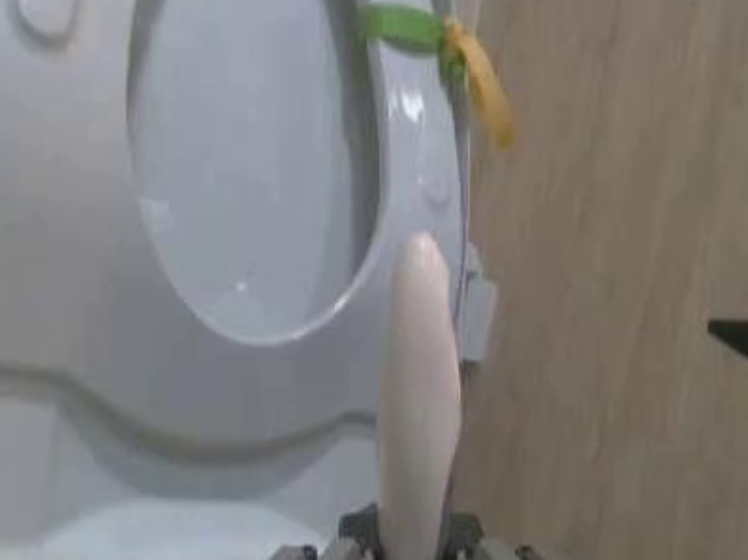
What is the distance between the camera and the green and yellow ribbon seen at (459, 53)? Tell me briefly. 20.4 inches or so.
